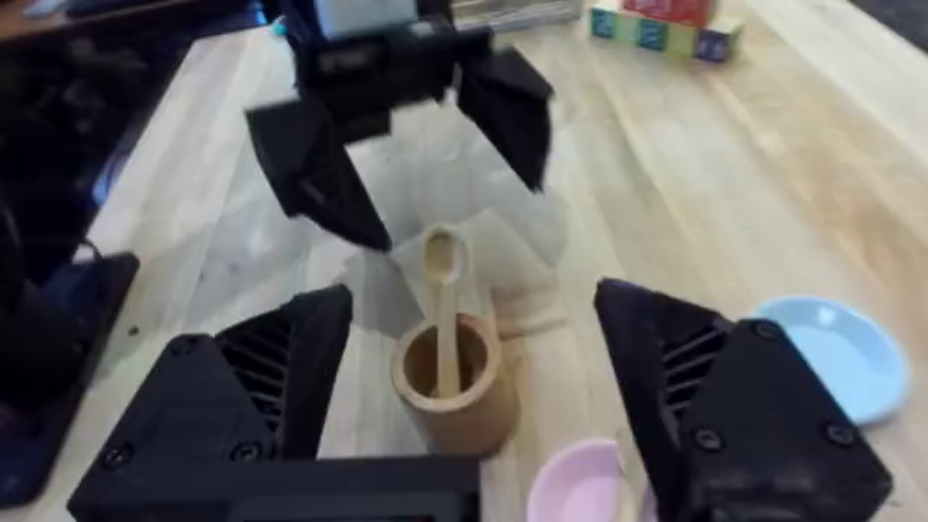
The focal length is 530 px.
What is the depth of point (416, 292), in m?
0.38
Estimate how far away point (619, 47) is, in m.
0.56
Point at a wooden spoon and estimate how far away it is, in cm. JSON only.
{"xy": [445, 299], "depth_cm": 28.2}
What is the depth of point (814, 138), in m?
0.41
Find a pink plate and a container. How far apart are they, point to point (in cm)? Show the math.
Pink plate: at (582, 486), depth ≈ 26.8 cm
Container: at (467, 419), depth ≈ 26.1 cm
Offset in the image plane ≈ 6.8 cm
Depth offset = 26.8 - 26.1 = 0.7 cm
Distance = √(offset in the image plane² + depth offset²) = √(6.8² + 0.7²) = 6.8 cm
